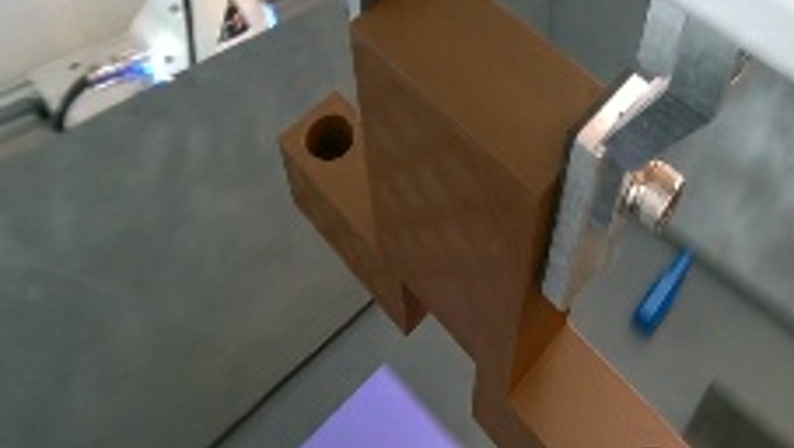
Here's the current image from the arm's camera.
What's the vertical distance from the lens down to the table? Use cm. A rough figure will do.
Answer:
40 centimetres
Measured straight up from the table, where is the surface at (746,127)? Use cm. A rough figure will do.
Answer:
9 centimetres
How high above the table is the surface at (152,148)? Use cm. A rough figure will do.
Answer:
15 centimetres
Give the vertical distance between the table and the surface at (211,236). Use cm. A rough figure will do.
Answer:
9 centimetres
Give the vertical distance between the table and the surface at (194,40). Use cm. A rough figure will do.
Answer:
10 centimetres
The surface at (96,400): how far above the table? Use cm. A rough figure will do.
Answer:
6 centimetres
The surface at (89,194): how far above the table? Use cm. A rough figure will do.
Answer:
14 centimetres
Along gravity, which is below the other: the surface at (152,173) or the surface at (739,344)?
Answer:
The surface at (739,344)
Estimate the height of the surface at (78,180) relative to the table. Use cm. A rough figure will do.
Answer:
15 centimetres
